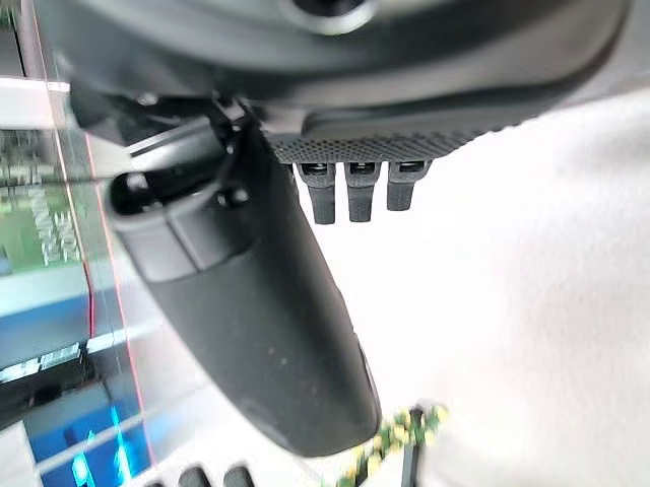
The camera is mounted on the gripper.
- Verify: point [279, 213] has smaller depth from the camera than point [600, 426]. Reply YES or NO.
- YES
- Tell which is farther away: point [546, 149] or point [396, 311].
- Point [396, 311]
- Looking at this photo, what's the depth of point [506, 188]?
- 23 inches
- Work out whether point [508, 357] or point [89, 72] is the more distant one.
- Point [508, 357]
